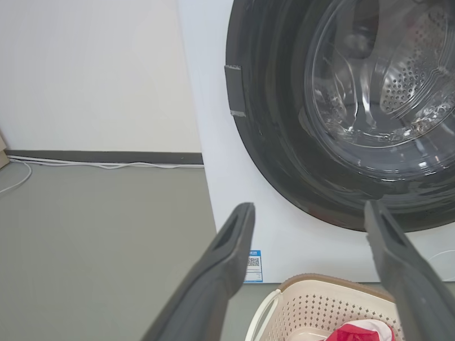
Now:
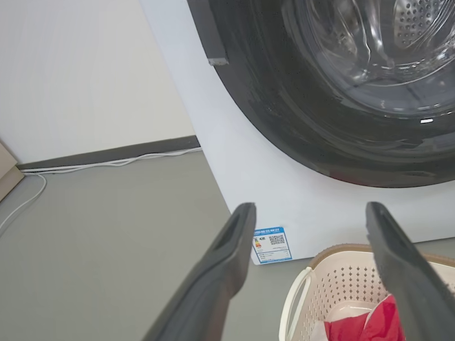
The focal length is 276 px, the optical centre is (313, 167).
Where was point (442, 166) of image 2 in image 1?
[401, 219]
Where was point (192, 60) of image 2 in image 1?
[216, 106]
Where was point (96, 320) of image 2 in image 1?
[64, 316]
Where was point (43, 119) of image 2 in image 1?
[45, 112]
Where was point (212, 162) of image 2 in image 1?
[212, 186]
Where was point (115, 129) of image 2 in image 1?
[113, 134]
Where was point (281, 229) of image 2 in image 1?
[258, 252]
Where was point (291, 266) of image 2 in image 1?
[260, 288]
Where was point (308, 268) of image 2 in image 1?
[277, 290]
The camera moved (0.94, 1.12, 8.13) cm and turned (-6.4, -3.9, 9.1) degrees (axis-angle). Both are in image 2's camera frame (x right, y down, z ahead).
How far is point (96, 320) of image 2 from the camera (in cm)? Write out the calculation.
In image 1: (64, 316)
Lens distortion: too large to triangulate
Depth ≈ 54.3 cm
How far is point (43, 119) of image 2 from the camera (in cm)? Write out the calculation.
In image 1: (45, 112)
Lens distortion: too large to triangulate
Depth ≈ 89.8 cm
